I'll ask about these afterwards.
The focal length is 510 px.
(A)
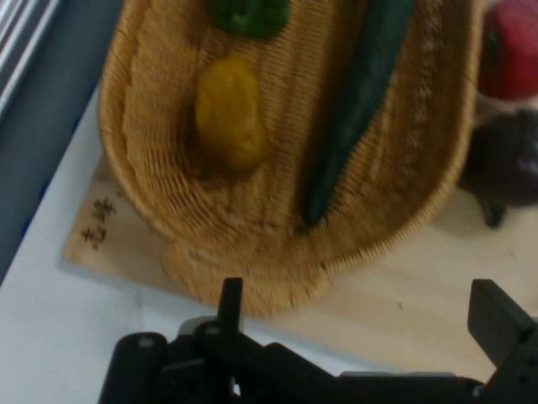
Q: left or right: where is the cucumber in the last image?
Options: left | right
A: right
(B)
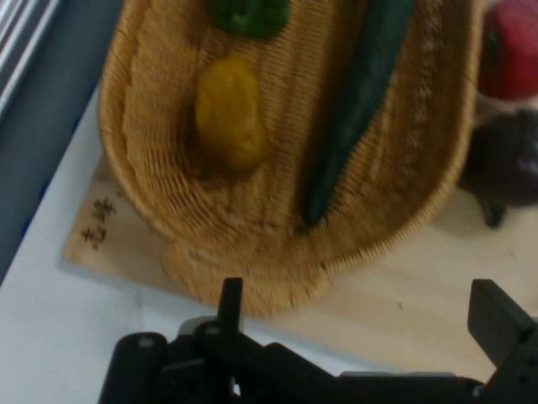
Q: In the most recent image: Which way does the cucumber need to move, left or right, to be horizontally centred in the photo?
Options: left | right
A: left
